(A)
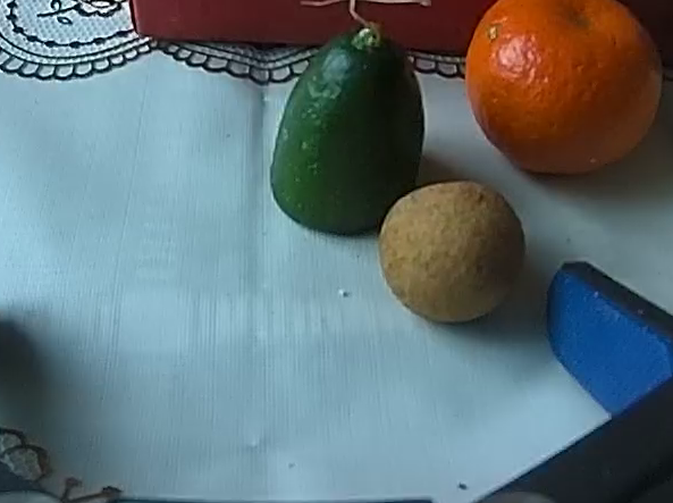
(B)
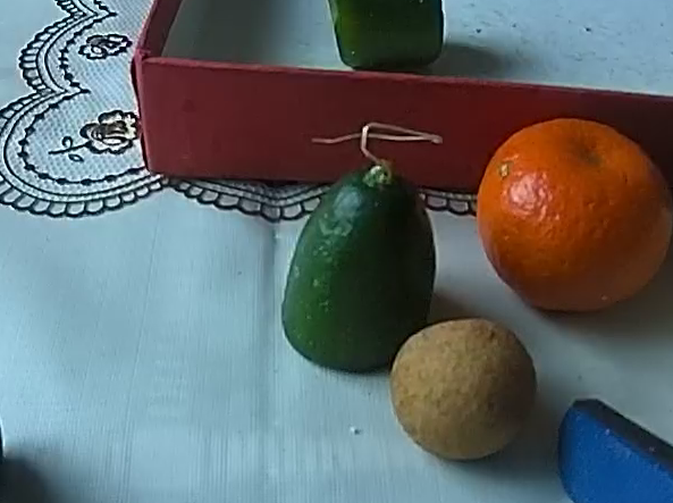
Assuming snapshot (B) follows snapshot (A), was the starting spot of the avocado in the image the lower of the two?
no

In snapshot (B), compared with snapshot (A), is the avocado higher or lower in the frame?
lower

